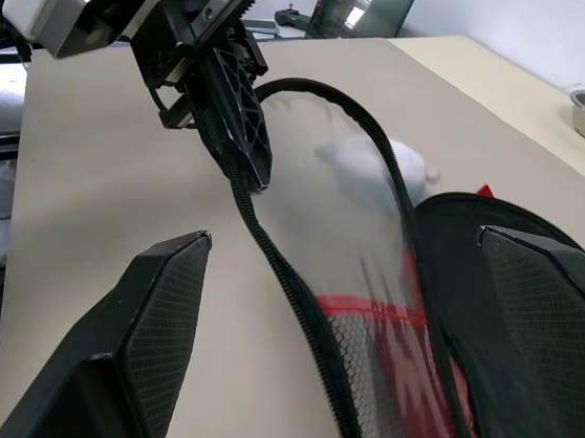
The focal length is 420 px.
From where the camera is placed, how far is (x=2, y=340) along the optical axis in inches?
10.36

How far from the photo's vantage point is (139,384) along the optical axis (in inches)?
2.55

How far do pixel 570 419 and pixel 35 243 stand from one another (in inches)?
13.73

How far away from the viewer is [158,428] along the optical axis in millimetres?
71

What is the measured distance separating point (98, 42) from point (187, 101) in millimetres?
50

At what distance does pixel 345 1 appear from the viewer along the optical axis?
1.001 metres

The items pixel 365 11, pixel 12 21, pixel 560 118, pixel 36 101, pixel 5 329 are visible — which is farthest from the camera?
pixel 365 11

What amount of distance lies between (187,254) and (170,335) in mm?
19

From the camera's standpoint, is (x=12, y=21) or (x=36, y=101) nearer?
(x=12, y=21)

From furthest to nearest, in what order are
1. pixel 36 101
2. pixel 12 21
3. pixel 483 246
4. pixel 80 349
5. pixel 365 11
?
1. pixel 365 11
2. pixel 36 101
3. pixel 12 21
4. pixel 483 246
5. pixel 80 349

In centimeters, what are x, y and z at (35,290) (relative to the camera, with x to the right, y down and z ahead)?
(-18.0, 5.0, 29.0)

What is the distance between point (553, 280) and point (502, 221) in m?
0.319

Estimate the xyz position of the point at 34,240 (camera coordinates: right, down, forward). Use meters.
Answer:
(-0.200, 0.016, 0.320)

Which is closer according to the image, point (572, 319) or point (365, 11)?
point (572, 319)

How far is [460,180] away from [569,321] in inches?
16.45

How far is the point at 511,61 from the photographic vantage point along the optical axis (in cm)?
82.1

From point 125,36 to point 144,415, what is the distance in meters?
0.197

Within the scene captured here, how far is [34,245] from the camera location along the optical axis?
12.43 inches

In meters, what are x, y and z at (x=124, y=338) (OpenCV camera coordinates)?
(-0.025, 0.018, 0.062)

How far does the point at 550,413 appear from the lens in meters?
0.075

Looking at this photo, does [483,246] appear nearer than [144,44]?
Yes

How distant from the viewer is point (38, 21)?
0.547ft

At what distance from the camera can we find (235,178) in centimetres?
20.0
